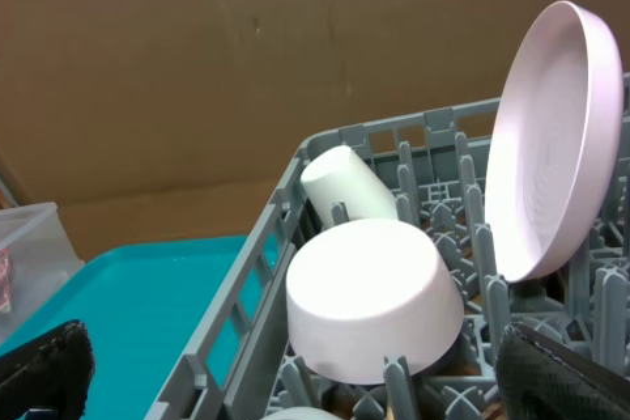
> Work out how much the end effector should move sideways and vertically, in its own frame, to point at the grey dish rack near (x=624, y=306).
right: 16.1 cm, down: 6.6 cm
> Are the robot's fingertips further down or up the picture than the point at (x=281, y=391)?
up
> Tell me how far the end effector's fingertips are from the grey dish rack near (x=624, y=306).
19.8 cm
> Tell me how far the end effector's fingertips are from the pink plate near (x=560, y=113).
28.2 cm
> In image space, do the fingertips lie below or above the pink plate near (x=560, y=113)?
below
